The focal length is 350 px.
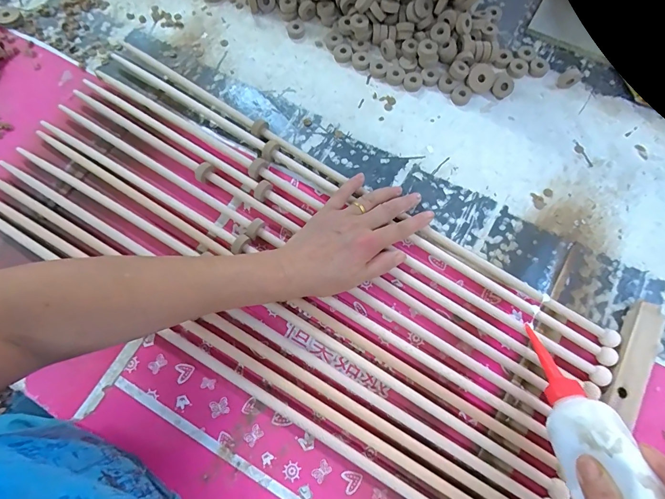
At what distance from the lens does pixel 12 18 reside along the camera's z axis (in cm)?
52.7

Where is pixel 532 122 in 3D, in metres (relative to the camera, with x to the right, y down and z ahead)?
(0.257, -0.164, 0.456)

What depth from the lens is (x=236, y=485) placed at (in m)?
0.341

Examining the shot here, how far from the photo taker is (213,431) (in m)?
0.355

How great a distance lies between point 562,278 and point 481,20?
35.4cm

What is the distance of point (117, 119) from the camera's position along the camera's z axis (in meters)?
0.460

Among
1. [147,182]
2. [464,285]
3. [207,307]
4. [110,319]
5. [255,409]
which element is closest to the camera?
[110,319]

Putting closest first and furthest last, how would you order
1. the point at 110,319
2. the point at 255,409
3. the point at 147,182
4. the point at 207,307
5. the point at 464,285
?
the point at 110,319 → the point at 207,307 → the point at 255,409 → the point at 464,285 → the point at 147,182

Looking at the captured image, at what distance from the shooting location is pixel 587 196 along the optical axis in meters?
0.426

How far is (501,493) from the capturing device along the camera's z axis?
330mm

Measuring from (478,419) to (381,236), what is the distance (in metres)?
0.207

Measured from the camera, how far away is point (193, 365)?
1.227 feet

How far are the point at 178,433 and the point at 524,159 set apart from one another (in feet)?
1.652

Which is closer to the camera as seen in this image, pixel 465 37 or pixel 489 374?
pixel 489 374

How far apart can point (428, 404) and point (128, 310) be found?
0.293 m

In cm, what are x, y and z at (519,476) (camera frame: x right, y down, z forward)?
(17.9, 21.8, 33.9)

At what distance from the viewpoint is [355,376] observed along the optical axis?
370mm

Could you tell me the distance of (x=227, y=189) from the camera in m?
0.430

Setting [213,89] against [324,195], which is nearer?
[324,195]

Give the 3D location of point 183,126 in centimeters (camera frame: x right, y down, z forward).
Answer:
(-19.5, -16.2, 46.4)

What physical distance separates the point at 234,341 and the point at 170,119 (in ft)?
0.998

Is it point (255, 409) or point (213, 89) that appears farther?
point (213, 89)

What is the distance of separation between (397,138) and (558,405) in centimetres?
33.5
